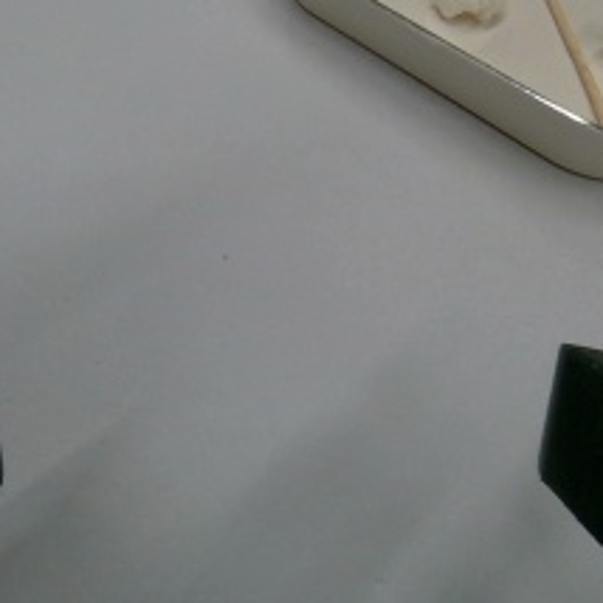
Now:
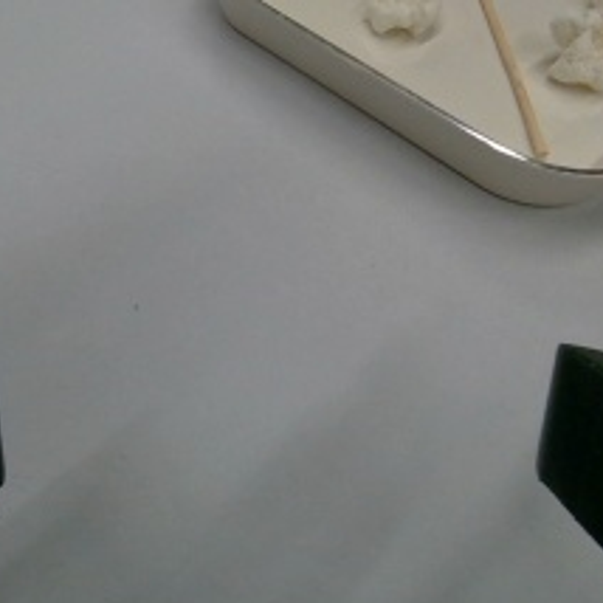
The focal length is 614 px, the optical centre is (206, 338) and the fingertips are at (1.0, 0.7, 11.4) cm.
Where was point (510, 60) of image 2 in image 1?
[574, 47]
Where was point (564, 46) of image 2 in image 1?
out of view
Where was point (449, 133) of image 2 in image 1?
[518, 102]
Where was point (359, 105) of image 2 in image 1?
[430, 81]
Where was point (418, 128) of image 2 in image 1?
[491, 100]
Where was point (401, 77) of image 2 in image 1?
[469, 57]
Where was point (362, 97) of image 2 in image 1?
[435, 72]
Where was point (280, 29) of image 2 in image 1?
[353, 5]
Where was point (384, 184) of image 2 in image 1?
[454, 154]
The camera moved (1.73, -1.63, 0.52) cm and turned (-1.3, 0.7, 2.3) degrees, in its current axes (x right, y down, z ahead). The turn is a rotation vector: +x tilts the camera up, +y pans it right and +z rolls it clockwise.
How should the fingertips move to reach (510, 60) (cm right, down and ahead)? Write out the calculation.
Same point in image 1: (574, 47)
Lens distortion: small
Corrected for the turn = (574, 47) rotated by (1.3, -0.7, -2.3) degrees = (556, 17)
Shift in x = 556 - 510 = 46 px
Pixels from centre = 556 - 206 = 350 px
Depth = (focal length · move right - pixels from centre · move ahead) / shift = (614 · 1.73 - 350 · 0.52) / 46 = (1062.22 - 182) / 46 = 880.22 / 46 = 19.1 cm
Right of the camera ≈ 9.6 cm
Down from the camera ≈ -8.7 cm
Offset = (right, down, depth) - fingertips = (9.6, -8.7, 19.1) - (1.0, 0.7, 11.4) = (8.6, -9.4, 7.7) cm
Between the fingers? no
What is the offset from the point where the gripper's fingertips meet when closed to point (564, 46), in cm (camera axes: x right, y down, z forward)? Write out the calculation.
Same point in image 1: out of view, so can't triangulate
Depth ≈ 18.2 cm
Right of the camera ≈ 10.8 cm
Down from the camera ≈ -8.8 cm
Offset = (right, down, depth) - fingertips = (10.8, -8.8, 18.2) - (1.0, 0.7, 11.4) = (9.8, -9.5, 6.8) cm
Between the fingers? no
